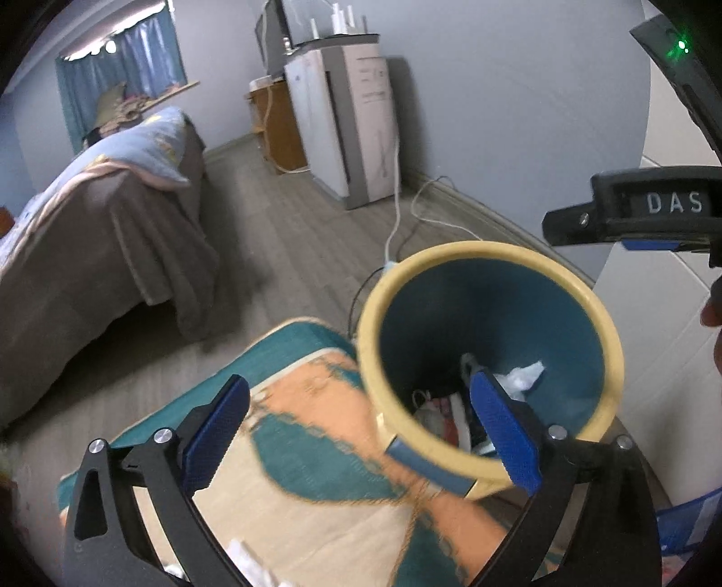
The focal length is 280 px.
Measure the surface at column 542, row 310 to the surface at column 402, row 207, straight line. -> 686 mm
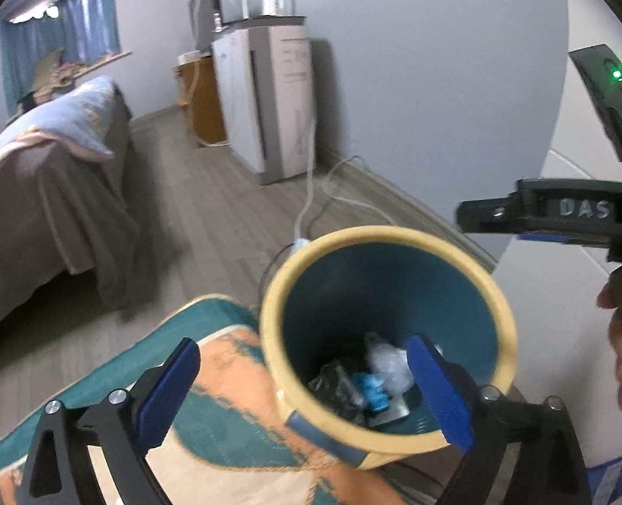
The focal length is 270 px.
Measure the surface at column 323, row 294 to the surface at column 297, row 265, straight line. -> 66 mm
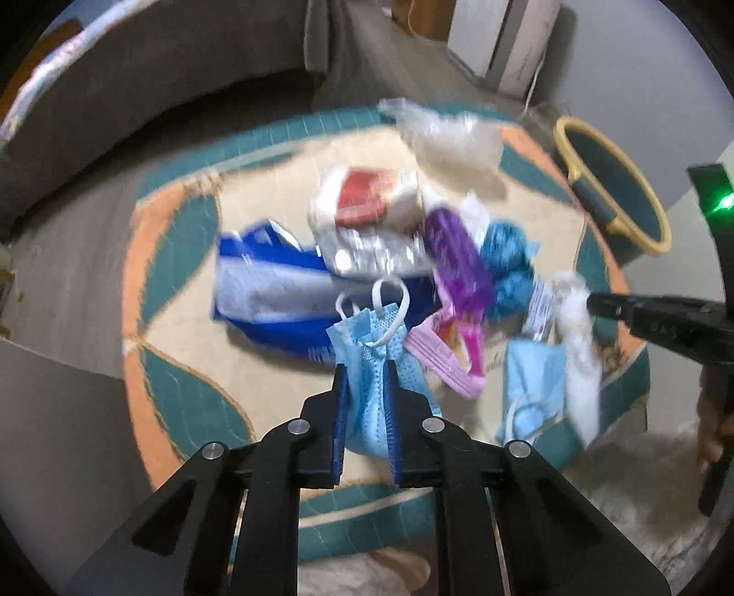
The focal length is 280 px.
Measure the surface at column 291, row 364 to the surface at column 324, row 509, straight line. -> 105 mm
